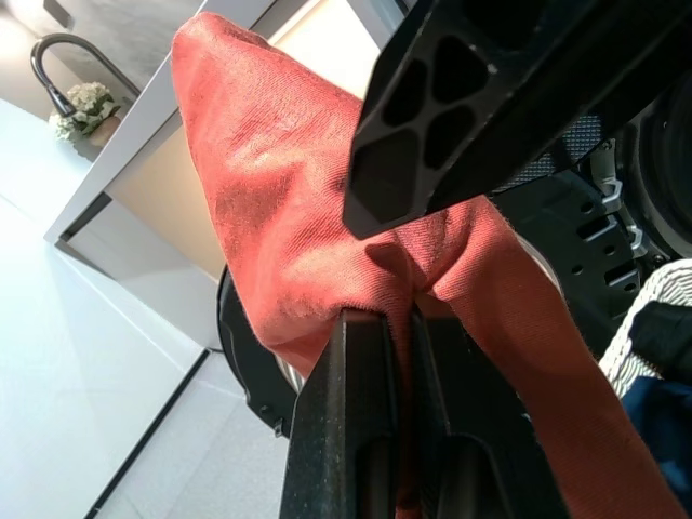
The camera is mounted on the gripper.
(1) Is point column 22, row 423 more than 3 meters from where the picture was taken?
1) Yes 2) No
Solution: 2) No
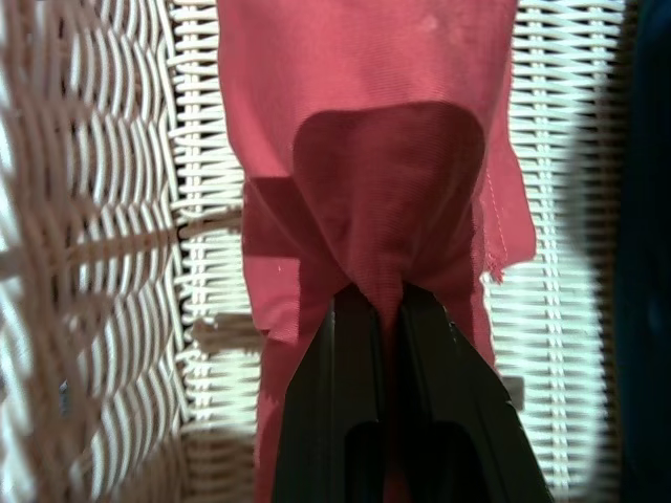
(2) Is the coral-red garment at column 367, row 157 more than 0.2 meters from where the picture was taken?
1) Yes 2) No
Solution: 2) No
